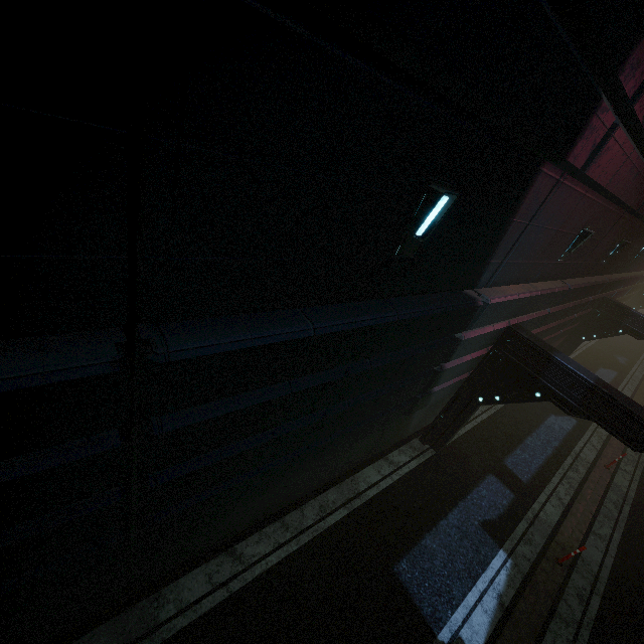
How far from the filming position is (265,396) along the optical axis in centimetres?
380

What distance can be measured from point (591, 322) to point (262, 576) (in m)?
18.8

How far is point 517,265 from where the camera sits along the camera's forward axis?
6.57 meters

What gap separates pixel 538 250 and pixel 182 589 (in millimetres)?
9637

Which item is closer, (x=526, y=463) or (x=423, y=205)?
(x=423, y=205)

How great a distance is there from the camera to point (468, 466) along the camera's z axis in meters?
10.7

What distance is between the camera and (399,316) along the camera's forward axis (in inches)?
178

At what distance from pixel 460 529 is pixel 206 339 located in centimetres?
939

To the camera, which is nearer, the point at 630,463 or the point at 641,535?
the point at 641,535

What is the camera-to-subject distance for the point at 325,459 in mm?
7203

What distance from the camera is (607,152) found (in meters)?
5.08

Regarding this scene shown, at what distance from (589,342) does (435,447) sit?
22.6m

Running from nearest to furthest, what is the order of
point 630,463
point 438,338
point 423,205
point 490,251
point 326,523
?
point 423,205 < point 490,251 < point 438,338 < point 326,523 < point 630,463

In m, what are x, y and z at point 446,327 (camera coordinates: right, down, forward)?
(2.24, 0.10, 5.79)

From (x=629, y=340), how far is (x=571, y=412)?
102 feet

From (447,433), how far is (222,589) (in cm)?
738

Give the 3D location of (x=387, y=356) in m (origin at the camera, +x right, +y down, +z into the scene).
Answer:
(1.08, 0.57, 5.27)

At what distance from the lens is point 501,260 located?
5902 mm

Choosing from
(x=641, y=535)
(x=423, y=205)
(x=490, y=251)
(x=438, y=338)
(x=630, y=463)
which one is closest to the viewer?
(x=423, y=205)

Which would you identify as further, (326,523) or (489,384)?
(489,384)

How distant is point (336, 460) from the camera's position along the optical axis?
7.75 meters

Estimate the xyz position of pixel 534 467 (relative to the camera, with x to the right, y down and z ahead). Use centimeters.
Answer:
(774, 529, 1171)

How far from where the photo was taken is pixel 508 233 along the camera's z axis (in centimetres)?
536
